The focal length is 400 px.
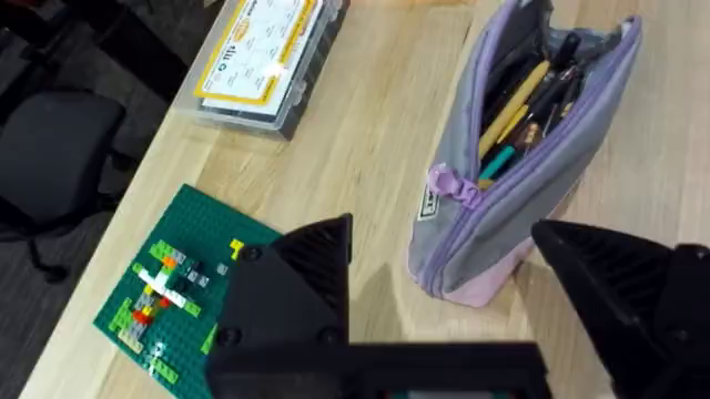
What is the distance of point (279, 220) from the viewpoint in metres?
0.377

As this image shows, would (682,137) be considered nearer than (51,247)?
Yes

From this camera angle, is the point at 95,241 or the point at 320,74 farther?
the point at 95,241

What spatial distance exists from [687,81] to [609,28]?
0.251ft

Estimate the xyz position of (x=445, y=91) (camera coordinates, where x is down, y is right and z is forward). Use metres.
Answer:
(-0.104, 0.087, 0.374)

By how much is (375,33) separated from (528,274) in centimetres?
28.7

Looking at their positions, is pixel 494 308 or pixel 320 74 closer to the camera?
pixel 494 308

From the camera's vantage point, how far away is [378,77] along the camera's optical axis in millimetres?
405

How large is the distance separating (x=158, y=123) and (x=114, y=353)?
1634 mm

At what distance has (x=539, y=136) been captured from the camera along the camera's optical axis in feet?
0.958

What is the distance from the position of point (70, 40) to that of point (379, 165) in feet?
8.878

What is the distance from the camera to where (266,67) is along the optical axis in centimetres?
40.5

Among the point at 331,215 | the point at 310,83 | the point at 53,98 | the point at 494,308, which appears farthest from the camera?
the point at 53,98

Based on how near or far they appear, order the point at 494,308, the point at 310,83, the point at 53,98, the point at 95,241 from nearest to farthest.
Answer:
1. the point at 494,308
2. the point at 310,83
3. the point at 53,98
4. the point at 95,241

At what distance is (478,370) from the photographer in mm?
83

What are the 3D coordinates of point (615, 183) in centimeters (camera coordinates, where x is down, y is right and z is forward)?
(-1.5, 19.5, 29.9)

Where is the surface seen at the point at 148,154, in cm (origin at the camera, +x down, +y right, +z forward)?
(-5.7, -23.5, 46.7)

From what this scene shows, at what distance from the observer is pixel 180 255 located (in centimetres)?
35.7

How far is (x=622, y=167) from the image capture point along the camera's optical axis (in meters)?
0.302

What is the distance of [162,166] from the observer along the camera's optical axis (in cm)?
45.1

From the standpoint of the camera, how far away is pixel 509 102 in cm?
31.2

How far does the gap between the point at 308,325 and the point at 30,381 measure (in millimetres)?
438

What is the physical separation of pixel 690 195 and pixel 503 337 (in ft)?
0.537
